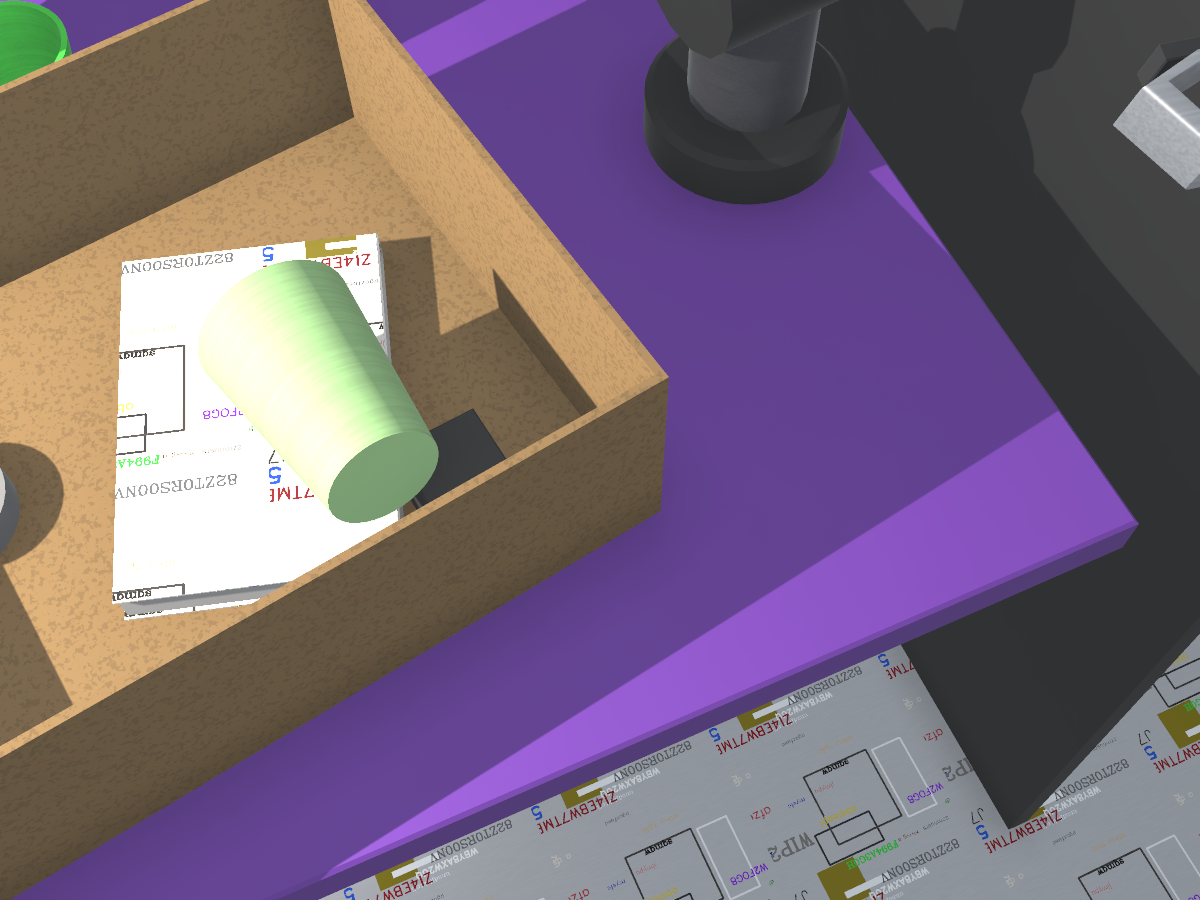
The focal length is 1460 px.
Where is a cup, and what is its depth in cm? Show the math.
Pixel: (319, 388)
Edges: (236, 283), (420, 489)
Size in the image = sqrt((420 - 236)**2 + (489 - 283)**2) = 276 px
True size ~ 12.2 cm
Depth = focal length * true size / size in the image = 1460 * 12.2 / 276 = 64.5 cm
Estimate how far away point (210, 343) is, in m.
0.65
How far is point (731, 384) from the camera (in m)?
0.73
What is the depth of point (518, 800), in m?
0.64
